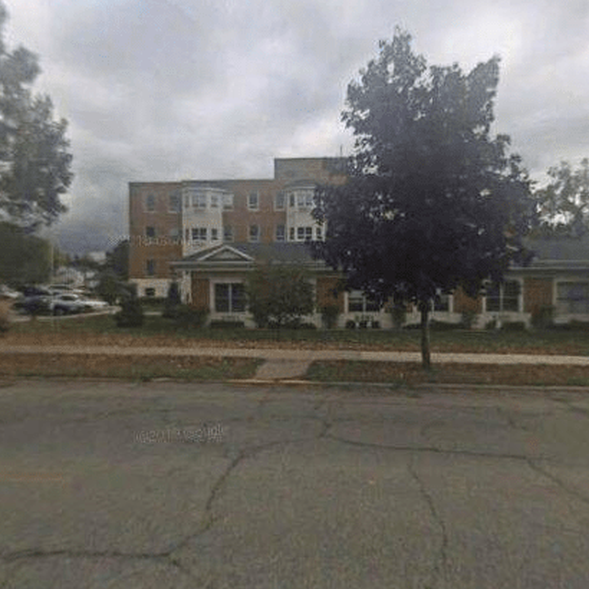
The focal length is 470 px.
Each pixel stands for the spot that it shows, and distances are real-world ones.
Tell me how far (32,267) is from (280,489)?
441 inches

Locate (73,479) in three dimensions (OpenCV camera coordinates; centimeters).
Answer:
(-201, 170, 462)

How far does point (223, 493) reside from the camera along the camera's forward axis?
4.19m

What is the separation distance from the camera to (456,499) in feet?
13.0

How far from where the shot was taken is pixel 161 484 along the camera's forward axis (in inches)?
174

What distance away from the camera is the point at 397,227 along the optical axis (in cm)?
926

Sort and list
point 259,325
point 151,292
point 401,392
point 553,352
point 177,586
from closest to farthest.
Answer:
point 177,586 → point 401,392 → point 553,352 → point 259,325 → point 151,292

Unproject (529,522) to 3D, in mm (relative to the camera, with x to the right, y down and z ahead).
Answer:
(1822, 1755, 3530)

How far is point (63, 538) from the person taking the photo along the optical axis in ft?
11.5

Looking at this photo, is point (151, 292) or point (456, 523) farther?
point (151, 292)

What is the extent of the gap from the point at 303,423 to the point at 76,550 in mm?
3537

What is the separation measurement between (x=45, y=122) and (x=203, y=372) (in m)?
7.30

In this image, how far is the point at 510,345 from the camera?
14548mm

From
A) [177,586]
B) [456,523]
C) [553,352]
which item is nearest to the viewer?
[177,586]

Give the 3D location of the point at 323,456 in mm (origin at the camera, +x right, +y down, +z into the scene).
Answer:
(342, 1740, 5132)

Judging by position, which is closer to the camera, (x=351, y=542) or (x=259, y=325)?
(x=351, y=542)

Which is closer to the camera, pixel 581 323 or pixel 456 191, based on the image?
pixel 456 191

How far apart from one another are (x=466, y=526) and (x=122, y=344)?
1374 cm

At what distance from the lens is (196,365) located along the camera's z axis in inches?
441

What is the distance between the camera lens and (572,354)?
12.5 metres

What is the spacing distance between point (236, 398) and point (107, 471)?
135 inches

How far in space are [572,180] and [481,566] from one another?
162ft

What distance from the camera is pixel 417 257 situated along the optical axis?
30.8 ft
